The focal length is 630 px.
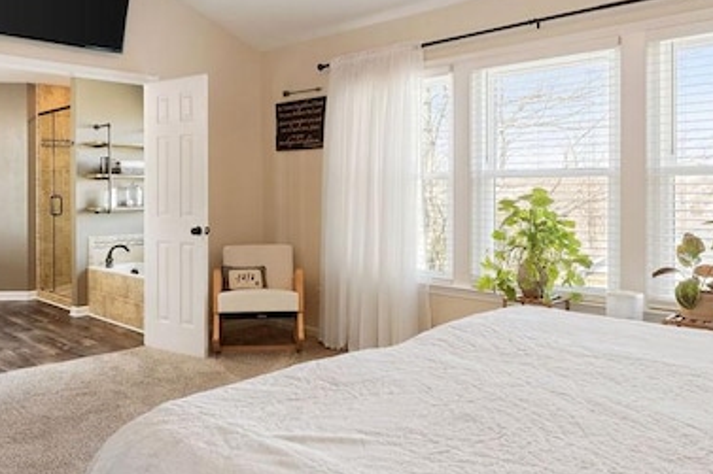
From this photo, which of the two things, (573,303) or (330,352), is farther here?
(330,352)

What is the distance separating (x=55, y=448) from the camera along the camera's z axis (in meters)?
2.85

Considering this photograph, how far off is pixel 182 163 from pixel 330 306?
1557 mm

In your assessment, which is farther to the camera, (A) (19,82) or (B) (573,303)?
(A) (19,82)

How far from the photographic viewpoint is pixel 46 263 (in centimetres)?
678

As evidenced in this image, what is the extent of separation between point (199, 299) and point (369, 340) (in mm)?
1258

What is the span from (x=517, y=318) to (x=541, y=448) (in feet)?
3.74

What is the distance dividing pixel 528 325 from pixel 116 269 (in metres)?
4.83

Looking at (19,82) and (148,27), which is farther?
(19,82)

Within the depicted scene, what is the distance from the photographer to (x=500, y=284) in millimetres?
3736

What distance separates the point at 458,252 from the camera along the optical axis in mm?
4309

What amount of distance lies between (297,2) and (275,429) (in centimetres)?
389

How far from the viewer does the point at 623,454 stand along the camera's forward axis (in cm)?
120

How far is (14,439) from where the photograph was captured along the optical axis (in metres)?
2.94

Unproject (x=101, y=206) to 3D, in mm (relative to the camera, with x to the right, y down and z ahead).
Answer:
(-2717, -326, 6505)

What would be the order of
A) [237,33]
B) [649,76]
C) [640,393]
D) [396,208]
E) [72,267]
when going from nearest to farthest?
1. [640,393]
2. [649,76]
3. [396,208]
4. [237,33]
5. [72,267]

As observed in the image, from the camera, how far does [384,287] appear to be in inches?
176

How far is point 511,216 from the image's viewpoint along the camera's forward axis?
3736 millimetres

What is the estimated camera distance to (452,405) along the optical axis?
4.75ft

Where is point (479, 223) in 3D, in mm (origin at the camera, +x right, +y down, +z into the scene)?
(804, -96, 4240)

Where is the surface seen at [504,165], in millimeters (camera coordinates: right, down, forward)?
(944, -472, 4123)

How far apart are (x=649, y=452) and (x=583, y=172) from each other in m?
2.79

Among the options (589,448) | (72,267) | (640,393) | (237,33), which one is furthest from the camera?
(72,267)
